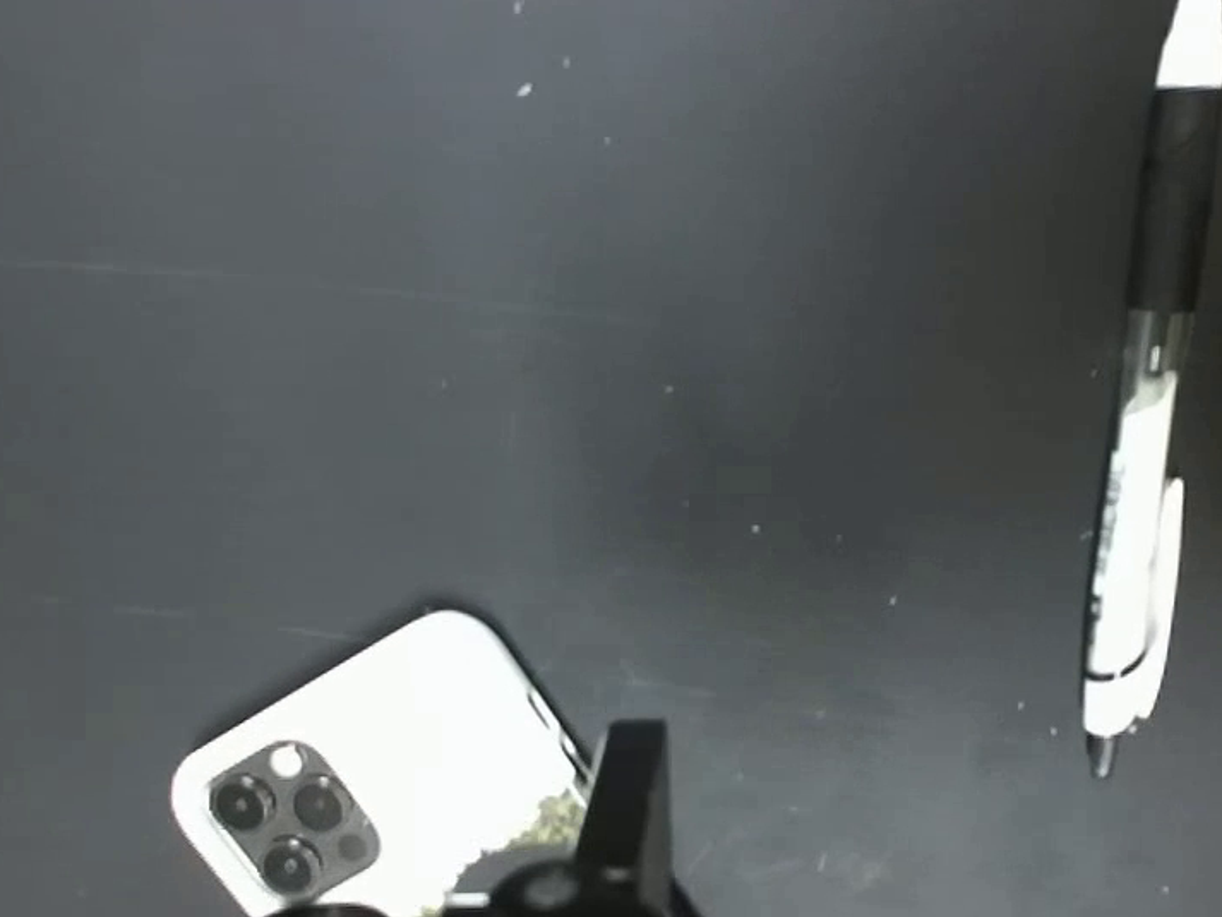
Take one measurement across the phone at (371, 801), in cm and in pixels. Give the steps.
Actual span ~ 7.6 cm
Opposite edges: (226, 887), (544, 700)
Span in pixels = sqrt((544 - 226)**2 + (887 - 700)**2) = 369 px
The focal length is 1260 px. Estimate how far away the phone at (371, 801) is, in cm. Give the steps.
Distance from the camera = focal length * actual span / span in pixels = 1260 * 7.6 / 369 = 26.0 cm
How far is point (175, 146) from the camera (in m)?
0.218
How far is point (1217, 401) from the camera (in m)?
0.224
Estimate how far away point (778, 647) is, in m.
0.241
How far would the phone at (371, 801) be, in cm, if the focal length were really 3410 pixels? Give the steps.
Distance from the camera = focal length * actual span / span in pixels = 3410 * 7.6 / 369 = 70.2 cm
